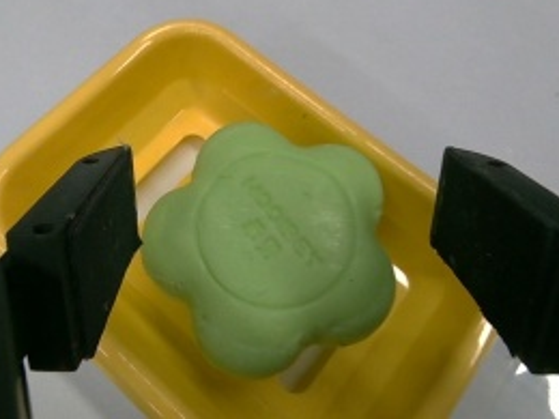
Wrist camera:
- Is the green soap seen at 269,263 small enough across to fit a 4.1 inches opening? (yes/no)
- yes
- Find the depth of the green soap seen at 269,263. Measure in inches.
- about 4.3 inches
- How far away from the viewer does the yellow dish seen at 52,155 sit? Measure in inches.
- about 5.3 inches
